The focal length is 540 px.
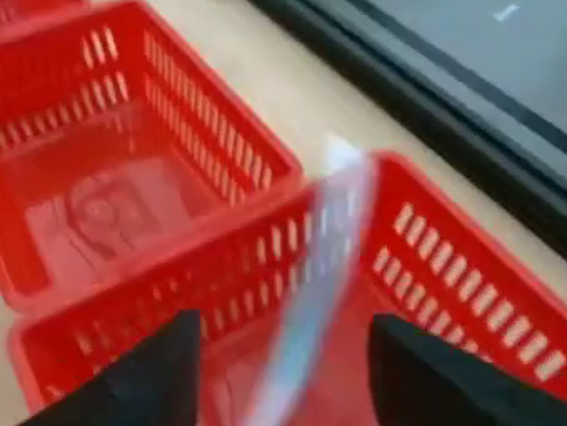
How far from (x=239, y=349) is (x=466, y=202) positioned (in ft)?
0.45

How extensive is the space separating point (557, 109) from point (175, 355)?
1.82 meters

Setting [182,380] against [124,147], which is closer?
[182,380]

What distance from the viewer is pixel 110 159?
0.27 metres

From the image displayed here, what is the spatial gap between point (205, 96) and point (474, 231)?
12.4 cm

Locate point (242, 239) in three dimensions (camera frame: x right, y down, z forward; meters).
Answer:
(-0.015, 0.009, 0.187)

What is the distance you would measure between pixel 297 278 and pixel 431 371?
0.14 m

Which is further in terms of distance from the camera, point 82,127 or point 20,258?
point 82,127

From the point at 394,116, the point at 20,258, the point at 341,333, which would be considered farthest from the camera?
the point at 394,116

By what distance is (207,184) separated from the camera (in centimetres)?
26.4

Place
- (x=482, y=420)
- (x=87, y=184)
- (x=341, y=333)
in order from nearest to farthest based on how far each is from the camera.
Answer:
(x=482, y=420) < (x=341, y=333) < (x=87, y=184)

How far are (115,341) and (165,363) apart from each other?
0.361ft

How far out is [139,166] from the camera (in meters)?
0.27

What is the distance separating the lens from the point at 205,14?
14.38 inches

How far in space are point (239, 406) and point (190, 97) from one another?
139 millimetres

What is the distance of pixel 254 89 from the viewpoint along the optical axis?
317mm

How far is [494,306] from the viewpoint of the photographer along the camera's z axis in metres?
0.19

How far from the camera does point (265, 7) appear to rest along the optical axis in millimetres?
360

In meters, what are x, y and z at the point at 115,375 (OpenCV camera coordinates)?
(-0.023, 0.022, 0.072)

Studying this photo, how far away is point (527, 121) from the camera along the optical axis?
163.4 cm

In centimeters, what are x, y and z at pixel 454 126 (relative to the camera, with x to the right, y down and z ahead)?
(8.5, -4.3, 28.3)

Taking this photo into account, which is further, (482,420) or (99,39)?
(99,39)

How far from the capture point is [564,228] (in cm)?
25.3
